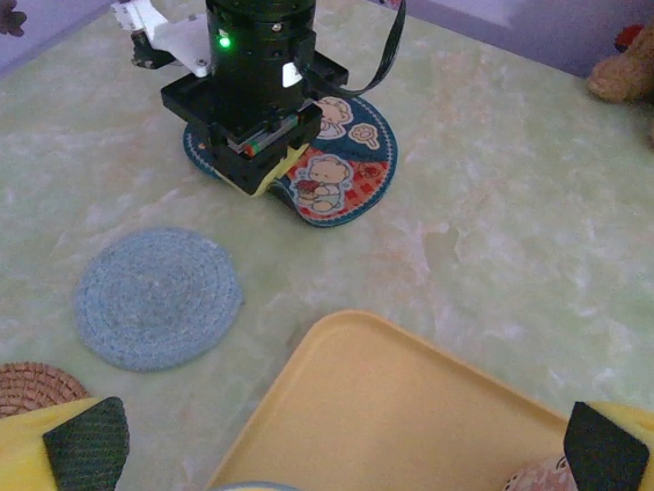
1. dist the point at (478, 415) to the point at (15, 336) in cm? Leave out the unit.
29.5
2. is the point at (478, 415) further away than 40 cm from cam
(yes/no)
No.
3. Checking: how far is the point at (458, 121) from my camera right now in cm? Leave out the unit.
42.7
4. Could you tell me how far apart the point at (653, 460) and the point at (366, 242) really are in cm? Leave out the unit.
28.3
5. Give the depth of the point at (15, 336) relative to the camera. Answer in cm. Leave out the unit.
29.1
6. From this vantage point, how far off is the point at (144, 134) in cm? Leave out the unit.
39.4
7. Kindly provide the distance between the point at (144, 134) and the point at (458, 121). Answer in cm. Leave out the unit.
28.5
